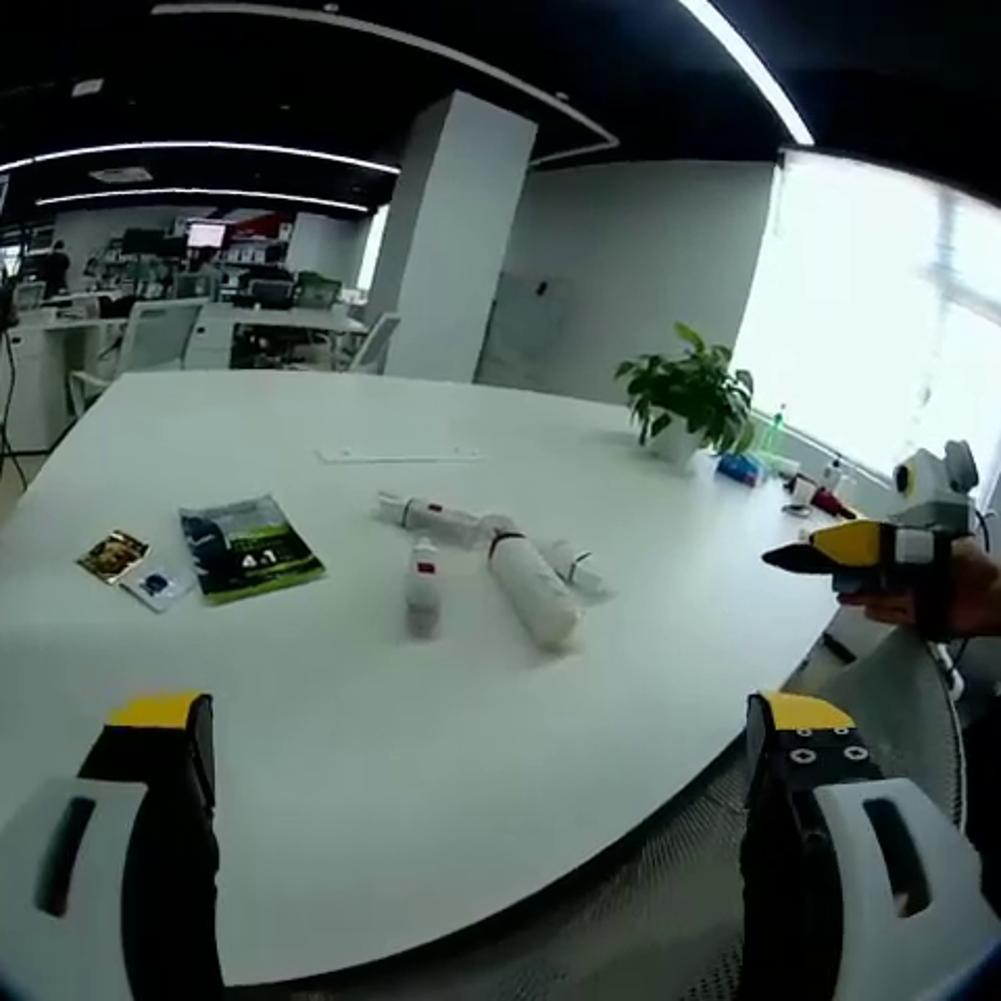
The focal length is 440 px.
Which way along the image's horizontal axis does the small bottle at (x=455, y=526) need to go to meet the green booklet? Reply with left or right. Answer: left
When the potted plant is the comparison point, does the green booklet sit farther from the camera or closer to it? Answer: closer
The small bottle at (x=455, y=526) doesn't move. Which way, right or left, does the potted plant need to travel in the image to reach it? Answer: left
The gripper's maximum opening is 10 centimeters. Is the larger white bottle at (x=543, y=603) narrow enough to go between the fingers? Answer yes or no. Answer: yes
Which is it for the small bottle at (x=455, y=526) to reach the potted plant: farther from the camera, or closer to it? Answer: farther
